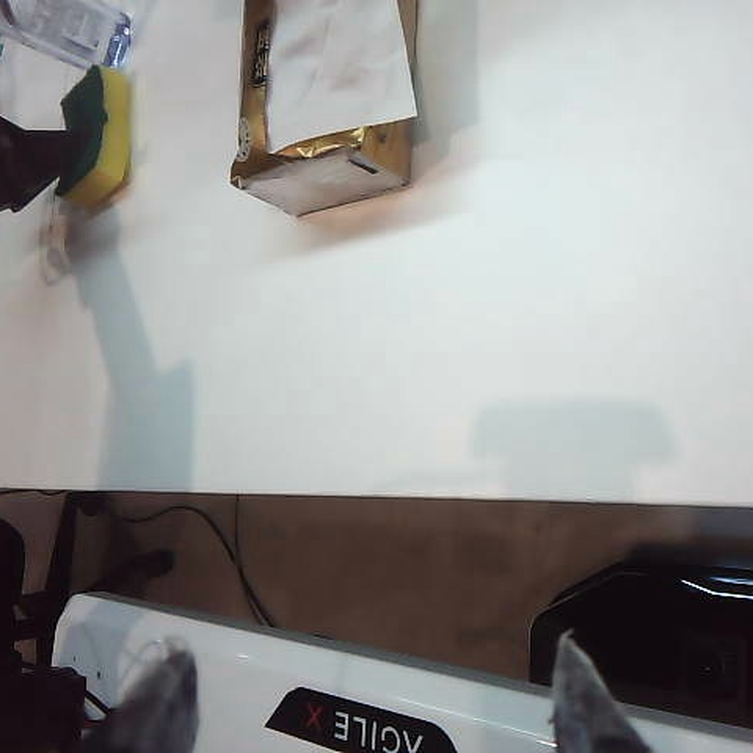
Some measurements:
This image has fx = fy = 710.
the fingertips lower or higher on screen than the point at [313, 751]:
higher
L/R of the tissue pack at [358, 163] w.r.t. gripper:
left
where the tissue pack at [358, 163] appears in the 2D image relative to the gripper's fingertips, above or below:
above
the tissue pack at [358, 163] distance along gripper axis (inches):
12.8
